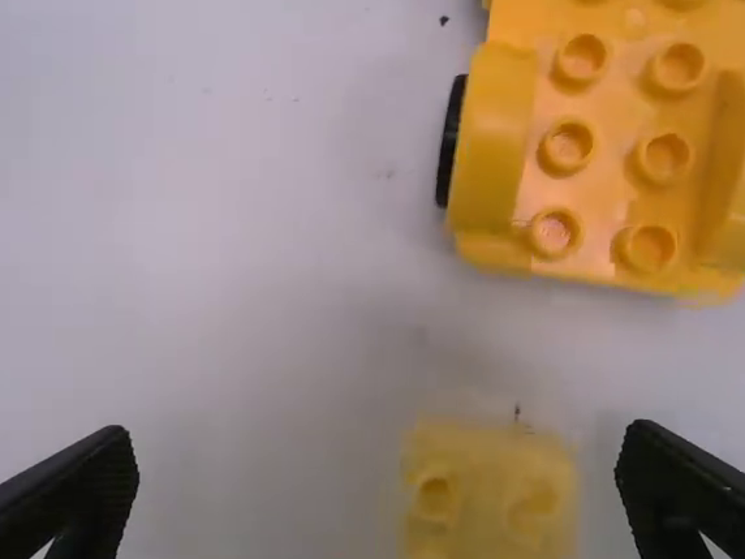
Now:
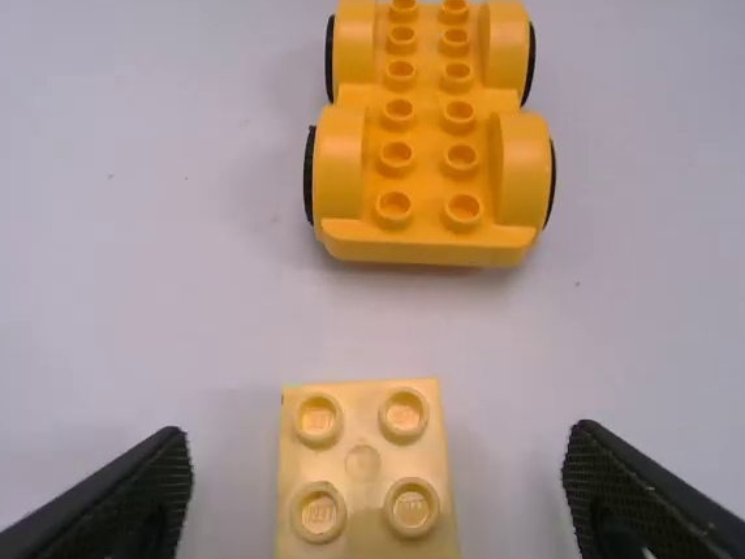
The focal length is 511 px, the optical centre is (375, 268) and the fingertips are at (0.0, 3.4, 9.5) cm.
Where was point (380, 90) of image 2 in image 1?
out of view
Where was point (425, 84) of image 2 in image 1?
out of view
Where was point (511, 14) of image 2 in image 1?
out of view
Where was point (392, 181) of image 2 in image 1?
[558, 185]
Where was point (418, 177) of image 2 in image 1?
[595, 181]
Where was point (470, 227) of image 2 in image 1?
[655, 272]
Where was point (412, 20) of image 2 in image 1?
out of view
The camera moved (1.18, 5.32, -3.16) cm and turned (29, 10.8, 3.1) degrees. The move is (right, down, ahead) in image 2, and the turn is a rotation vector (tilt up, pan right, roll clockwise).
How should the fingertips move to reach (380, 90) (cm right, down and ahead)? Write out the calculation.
Same point in image 1: out of view, so can't triangulate
Depth by eye: about 14.1 cm
Right of the camera = (x - centre x) * depth / focal length = (380 - 375) * 14.1 / 511 = 0.1 cm
Down from the camera = (y - centre y) * depth / focal length = (90 - 268) * 14.1 / 511 = -4.9 cm
From the fingertips = (right, down, depth) - fingertips = (0.1, -4.9, 14.1) - (0.0, 3.4, 9.5) = (0.1, -8.3, 4.6) cm
Is that point where the fingertips would close? no
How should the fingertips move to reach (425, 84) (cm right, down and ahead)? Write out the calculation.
Same point in image 1: out of view, so can't triangulate
Depth by eye: about 14.2 cm
Right of the camera = (x - centre x) * depth / focal length = (425 - 375) * 14.2 / 511 = 1.4 cm
Down from the camera = (y - centre y) * depth / focal length = (84 - 268) * 14.2 / 511 = -5.1 cm
From the fingertips = (right, down, depth) - fingertips = (1.4, -5.1, 14.2) - (0.0, 3.4, 9.5) = (1.4, -8.5, 4.7) cm
Is that point where the fingertips would close? no
